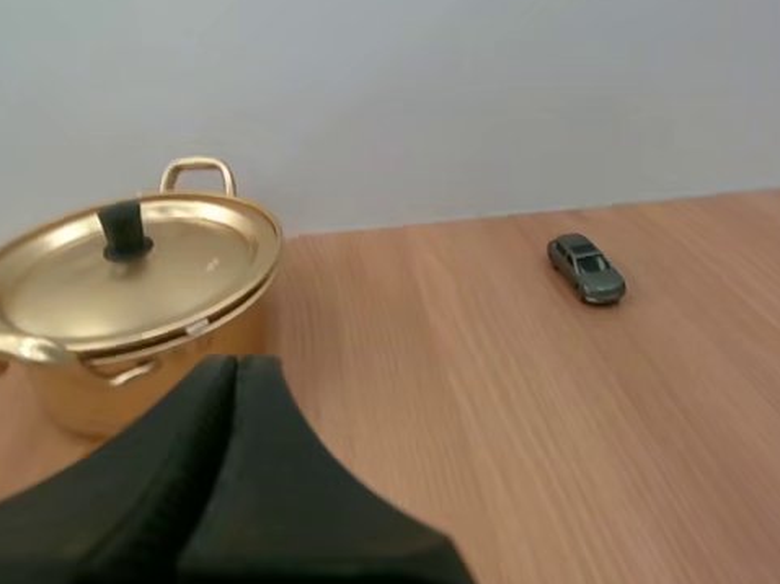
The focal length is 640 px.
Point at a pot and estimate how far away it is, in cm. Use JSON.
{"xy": [108, 300], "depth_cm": 30.9}
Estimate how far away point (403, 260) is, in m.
0.459
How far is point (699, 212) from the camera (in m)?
0.474
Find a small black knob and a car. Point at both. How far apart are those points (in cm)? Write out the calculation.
Small black knob: pixel (129, 243), depth ≈ 33.8 cm
Car: pixel (576, 256), depth ≈ 39.9 cm
Gap in the image plane ≈ 26.4 cm
Depth gap = 39.9 − 33.8 = 6.1 cm
Straight-line distance = √(gap in the image plane² + depth gap²) = √(26.4² + 6.1²) = 27.1 cm
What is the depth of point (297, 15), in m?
0.434
